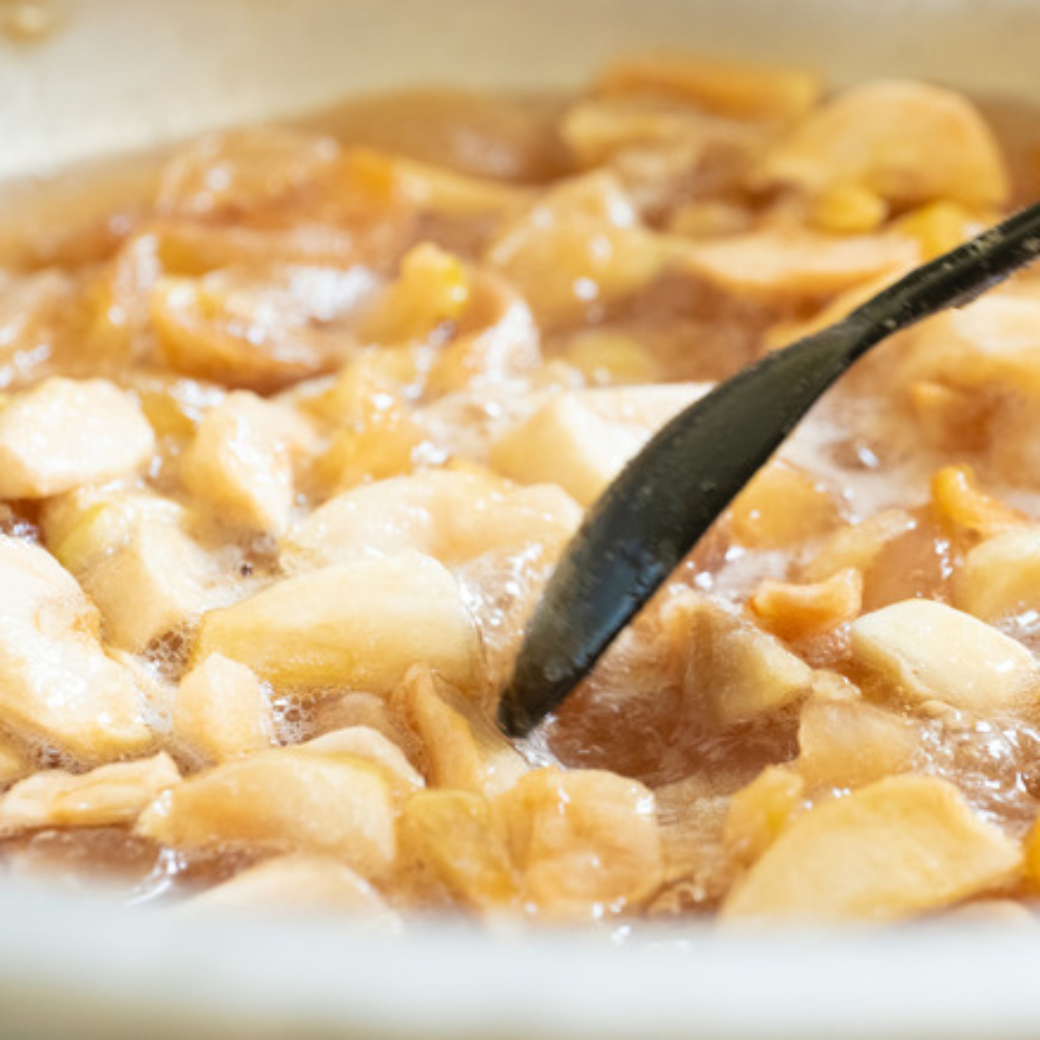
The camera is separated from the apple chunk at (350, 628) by three hundred eighty-six millimetres.
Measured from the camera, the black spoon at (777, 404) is three hundred eighty-four millimetres away.
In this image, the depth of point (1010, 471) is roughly four hundred sixty millimetres.
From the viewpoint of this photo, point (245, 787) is three hundred forty-nine millimetres away.
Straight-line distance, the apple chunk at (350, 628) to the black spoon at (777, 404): seventy-nine millimetres.
